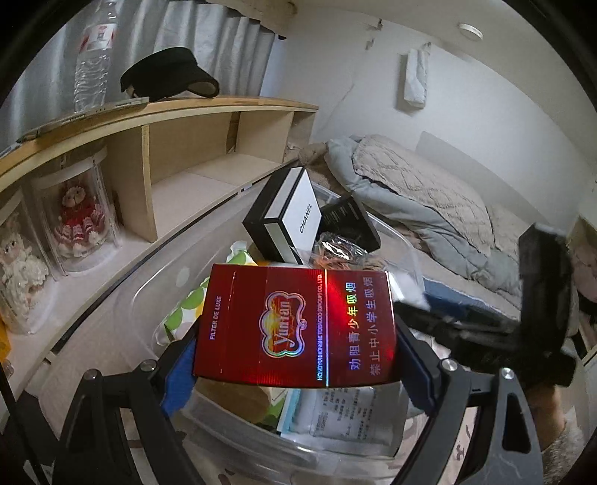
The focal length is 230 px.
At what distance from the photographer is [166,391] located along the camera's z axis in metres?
0.06

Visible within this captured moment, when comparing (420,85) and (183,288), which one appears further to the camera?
(420,85)

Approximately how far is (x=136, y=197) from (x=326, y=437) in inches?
18.83

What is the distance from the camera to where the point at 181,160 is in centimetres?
69.3

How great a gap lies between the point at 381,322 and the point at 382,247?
31.5 cm

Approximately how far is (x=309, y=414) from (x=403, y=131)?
1252mm

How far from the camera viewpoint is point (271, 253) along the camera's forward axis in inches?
10.83

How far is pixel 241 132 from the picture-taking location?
920mm

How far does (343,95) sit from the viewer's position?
971 mm

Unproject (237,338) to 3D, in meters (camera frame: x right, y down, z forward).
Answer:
(-0.025, 0.035, 0.090)

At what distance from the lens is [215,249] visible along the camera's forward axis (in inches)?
8.57

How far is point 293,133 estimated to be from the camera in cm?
116.2

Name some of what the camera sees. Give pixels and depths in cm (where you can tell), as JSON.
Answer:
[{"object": "black box", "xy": [351, 220], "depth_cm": 35.2}, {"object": "wooden shelf", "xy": [187, 112], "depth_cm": 34.0}, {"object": "water bottle", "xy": [93, 56]}, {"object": "white Chanel box", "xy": [295, 216], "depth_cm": 26.7}, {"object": "black visor", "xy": [168, 75]}, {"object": "red cigarette pack", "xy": [295, 325], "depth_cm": 9.3}]

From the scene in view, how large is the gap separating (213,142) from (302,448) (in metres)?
0.99

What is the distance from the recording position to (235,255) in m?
0.21

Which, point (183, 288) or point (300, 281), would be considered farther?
point (183, 288)

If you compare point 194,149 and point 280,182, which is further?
point 194,149

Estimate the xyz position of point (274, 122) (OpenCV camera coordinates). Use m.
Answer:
(-0.093, -0.562, 0.850)
